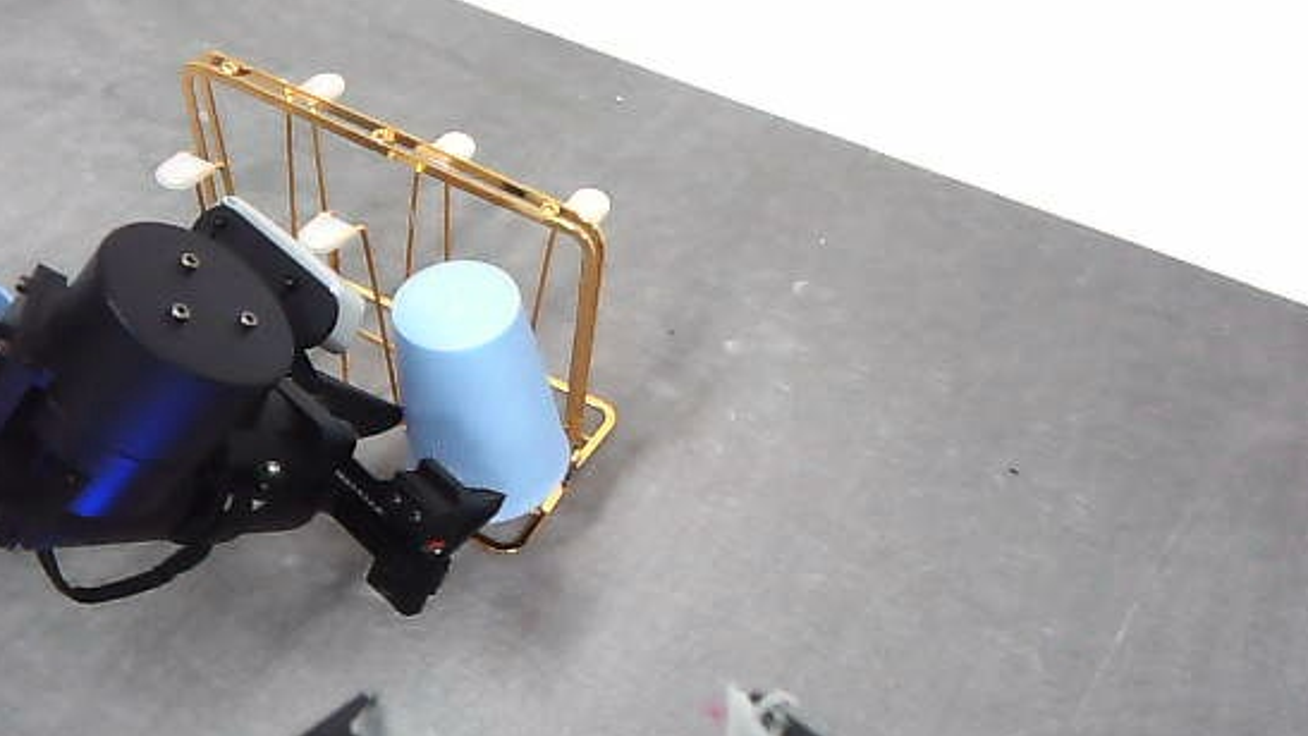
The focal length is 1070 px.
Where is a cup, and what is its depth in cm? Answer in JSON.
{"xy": [479, 385], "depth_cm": 46.1}
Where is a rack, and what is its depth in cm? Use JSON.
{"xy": [587, 278], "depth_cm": 48.7}
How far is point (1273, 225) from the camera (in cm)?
74.7
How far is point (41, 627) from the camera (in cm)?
50.2
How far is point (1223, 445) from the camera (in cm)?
67.0
